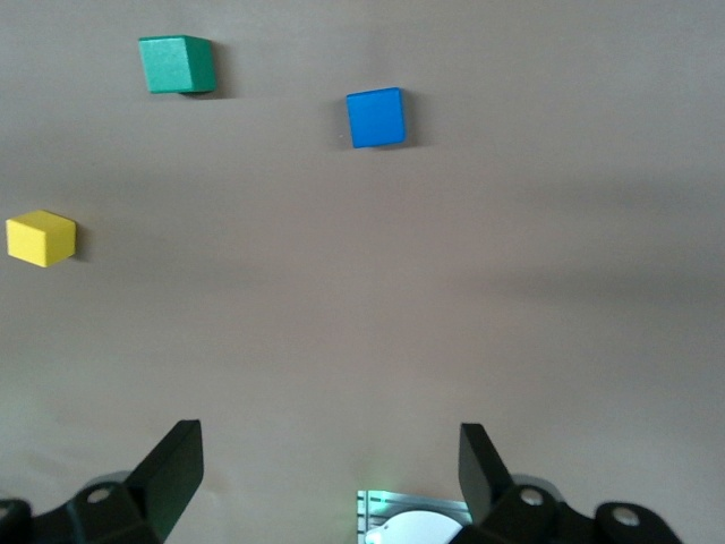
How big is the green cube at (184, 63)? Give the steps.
True size ≈ 6.6 cm
Edges: (143, 65), (212, 63)
Size in the image = √((212 − 143)² + (65 − 63)²) = 69 px
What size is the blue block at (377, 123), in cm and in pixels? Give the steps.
True size ≈ 4.9 cm
Edges: (373, 91), (381, 145)
Size in the image = √((381 − 373)² + (145 − 91)²) = 55 px
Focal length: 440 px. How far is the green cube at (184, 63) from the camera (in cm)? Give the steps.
Depth = focal length × true size ÷ size in the image = 440 × 6.6 ÷ 69 = 42.1 cm
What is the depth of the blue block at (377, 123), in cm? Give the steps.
Depth = focal length × true size ÷ size in the image = 440 × 4.9 ÷ 55 = 39.2 cm
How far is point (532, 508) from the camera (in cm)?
10.0
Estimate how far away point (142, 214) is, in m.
0.543
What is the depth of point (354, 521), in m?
0.698
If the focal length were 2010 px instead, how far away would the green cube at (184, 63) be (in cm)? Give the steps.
Depth = focal length × true size ÷ size in the image = 2010 × 6.6 ÷ 69 = 192.3 cm
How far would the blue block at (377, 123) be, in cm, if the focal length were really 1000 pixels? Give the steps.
Depth = focal length × true size ÷ size in the image = 1000 × 4.9 ÷ 55 = 89.1 cm
